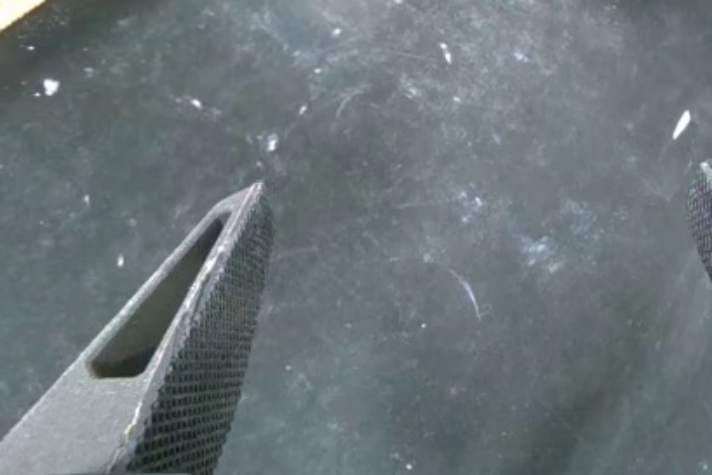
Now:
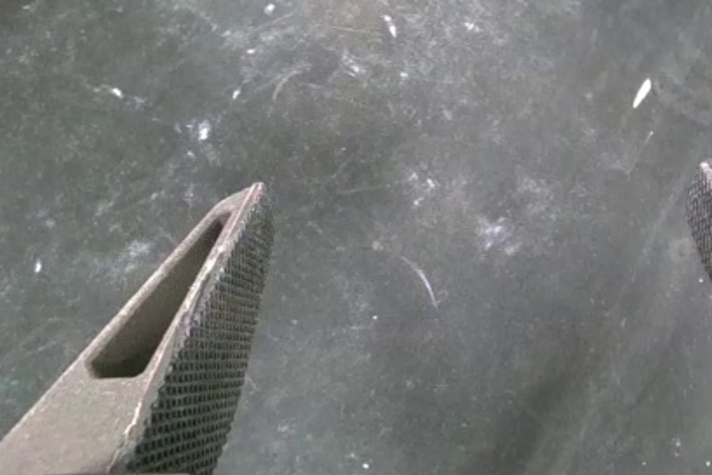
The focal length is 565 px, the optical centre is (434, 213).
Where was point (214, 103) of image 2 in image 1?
[283, 117]
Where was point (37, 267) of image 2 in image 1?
[120, 261]
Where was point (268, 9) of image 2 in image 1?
[335, 33]
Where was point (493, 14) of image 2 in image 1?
[541, 46]
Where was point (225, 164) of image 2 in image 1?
[290, 175]
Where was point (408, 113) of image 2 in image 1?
[459, 135]
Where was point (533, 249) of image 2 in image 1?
[576, 268]
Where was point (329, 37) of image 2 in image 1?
[390, 61]
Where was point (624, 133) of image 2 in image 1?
[663, 162]
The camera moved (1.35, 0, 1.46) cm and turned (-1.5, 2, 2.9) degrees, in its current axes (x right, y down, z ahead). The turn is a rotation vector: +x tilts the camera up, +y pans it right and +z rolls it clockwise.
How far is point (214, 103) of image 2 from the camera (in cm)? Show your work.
In image 1: (283, 117)
Lens distortion: small
With the camera's turn undone = (283, 117) rotated by (1.5, -2, -2.9) degrees = (256, 109)
Disparity in x = 256 − 214 = 42 px
Pixels from centre = 256 − 434 = -178 px
Depth = (focal length × move right − pixels from centre × move ahead) ÷ disparity = (565 × 1.35 − (-178) × 1.46) ÷ 42 = (762.75 − (-259.88)) ÷ 42 = 1022.63 ÷ 42 = 24.3 cm
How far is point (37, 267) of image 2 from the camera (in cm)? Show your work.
In image 1: (120, 261)
Lens distortion: small
With the camera's turn undone = (120, 261) rotated by (1.5, -2, -2.9) degrees = (97, 264)
Disparity in x = 97 − 37 = 60 px
Pixels from centre = 97 − 434 = -337 px
Depth = (focal length × move right − pixels from centre × move ahead) ÷ disparity = (565 × 1.35 − (-337) × 1.46) ÷ 60 = (762.75 − (-492.02)) ÷ 60 = 1254.77 ÷ 60 = 20.9 cm
